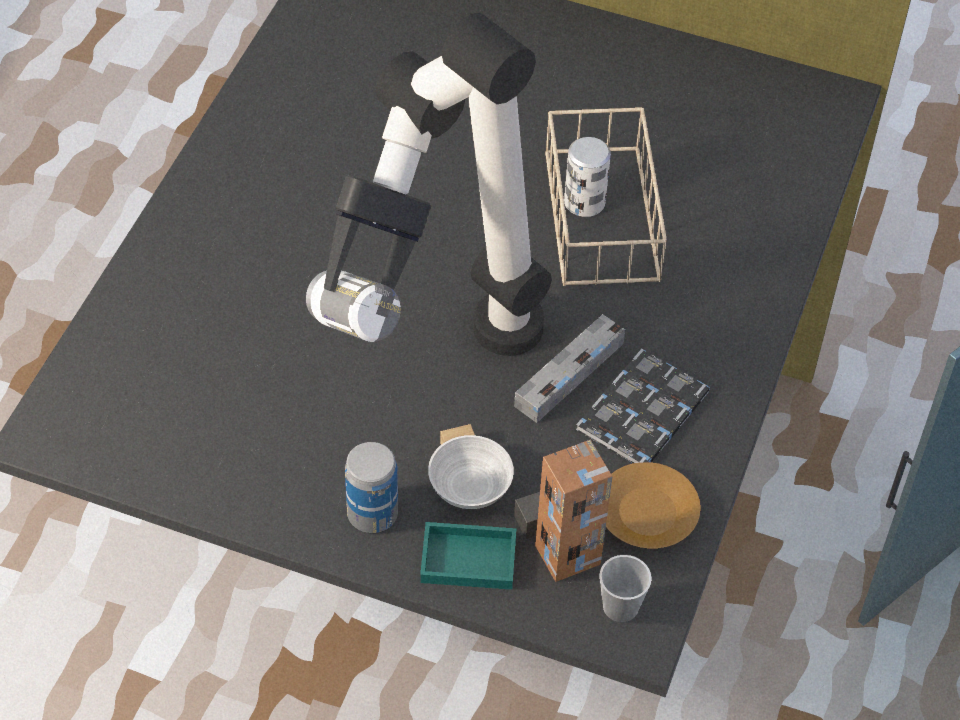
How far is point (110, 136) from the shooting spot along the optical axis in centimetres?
443.2

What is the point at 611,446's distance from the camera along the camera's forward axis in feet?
9.60

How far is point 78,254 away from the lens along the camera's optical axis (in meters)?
4.22

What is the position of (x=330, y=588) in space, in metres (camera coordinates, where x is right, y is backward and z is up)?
(-0.278, -3.743, -0.425)

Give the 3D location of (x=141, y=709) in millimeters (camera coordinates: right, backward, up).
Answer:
(-603, -3582, -622)

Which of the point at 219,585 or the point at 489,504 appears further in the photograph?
the point at 219,585

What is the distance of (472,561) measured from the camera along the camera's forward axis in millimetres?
2805

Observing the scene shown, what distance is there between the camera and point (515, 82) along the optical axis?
2.55 meters

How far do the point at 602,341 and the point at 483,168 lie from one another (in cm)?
41.8

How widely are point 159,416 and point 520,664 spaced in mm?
1009

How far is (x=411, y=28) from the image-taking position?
3.46 metres

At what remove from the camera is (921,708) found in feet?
11.88

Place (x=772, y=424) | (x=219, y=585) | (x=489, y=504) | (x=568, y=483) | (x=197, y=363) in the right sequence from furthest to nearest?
(x=772, y=424) → (x=219, y=585) → (x=197, y=363) → (x=489, y=504) → (x=568, y=483)

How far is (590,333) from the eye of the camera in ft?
9.89

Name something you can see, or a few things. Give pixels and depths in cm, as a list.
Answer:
- cup (623,586): 277.2 cm
- jar (371,487): 274.2 cm

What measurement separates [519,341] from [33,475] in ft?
2.41

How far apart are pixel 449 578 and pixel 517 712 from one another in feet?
2.94

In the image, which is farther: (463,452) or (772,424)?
(772,424)
